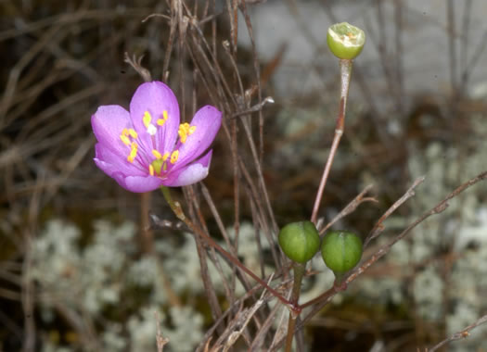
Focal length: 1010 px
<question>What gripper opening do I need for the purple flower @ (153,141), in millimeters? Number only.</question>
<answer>14</answer>
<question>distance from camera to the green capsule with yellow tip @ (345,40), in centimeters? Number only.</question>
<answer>11.3</answer>
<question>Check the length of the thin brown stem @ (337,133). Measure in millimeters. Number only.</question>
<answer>19</answer>
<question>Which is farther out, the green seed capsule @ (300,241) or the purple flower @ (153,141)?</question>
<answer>purple flower</answer>
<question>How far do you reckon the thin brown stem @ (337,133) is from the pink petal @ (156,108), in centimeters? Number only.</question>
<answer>2.4</answer>
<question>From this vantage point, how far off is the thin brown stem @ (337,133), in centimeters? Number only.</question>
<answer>11.6</answer>
